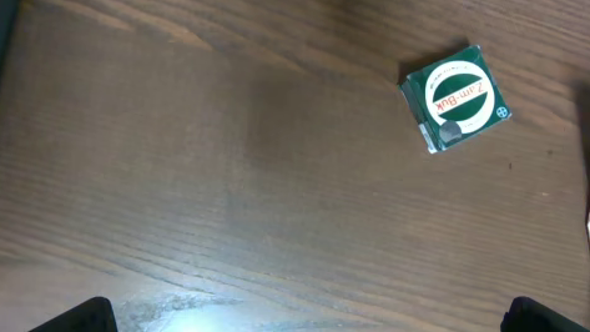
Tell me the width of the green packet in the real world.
6.5 cm
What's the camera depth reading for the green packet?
30.6 cm
